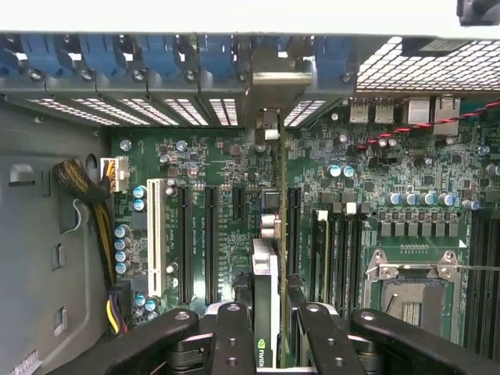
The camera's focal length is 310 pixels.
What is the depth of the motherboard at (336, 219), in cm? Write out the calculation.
Actual size ≈ 28.9 cm
Edges: (114, 206), (493, 229)
Size in the image = √((493 − 114)² + (229 − 206)²) = 380 px
Depth = focal length × actual size ÷ size in the image = 310 × 28.9 ÷ 380 = 23.6 cm
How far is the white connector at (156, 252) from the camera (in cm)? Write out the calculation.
Actual size ≈ 8.5 cm
Edges: (156, 179), (156, 295)
Size in the image = 295 − 179 = 116 px
Depth = focal length × actual size ÷ size in the image = 310 × 8.5 ÷ 116 = 22.7 cm
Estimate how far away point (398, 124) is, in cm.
21.7
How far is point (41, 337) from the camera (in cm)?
16.2
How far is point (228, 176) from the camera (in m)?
0.231
